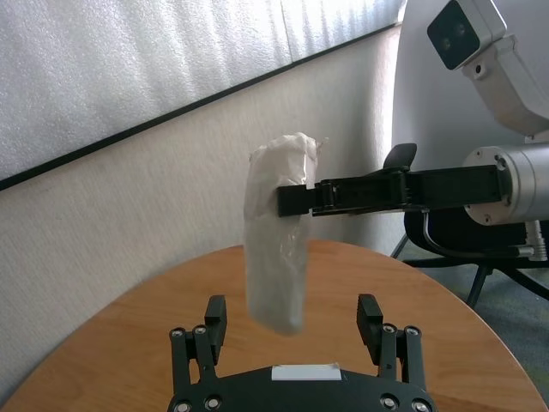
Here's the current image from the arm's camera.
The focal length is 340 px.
Along the camera's viewing axis, the spot at [34, 376] is 45.6 centimetres out.
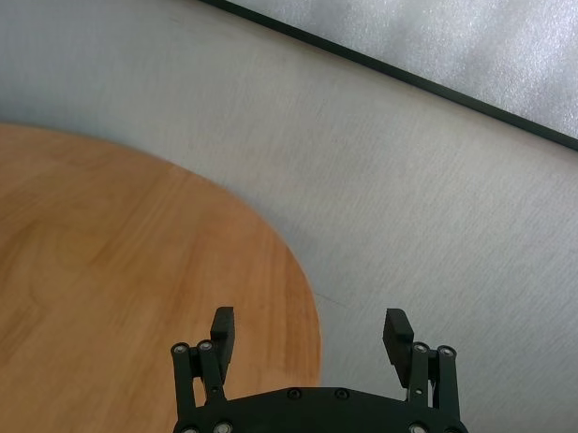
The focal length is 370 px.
Along the camera's viewing axis, the spot at [570, 417] is 59.5 centimetres out.
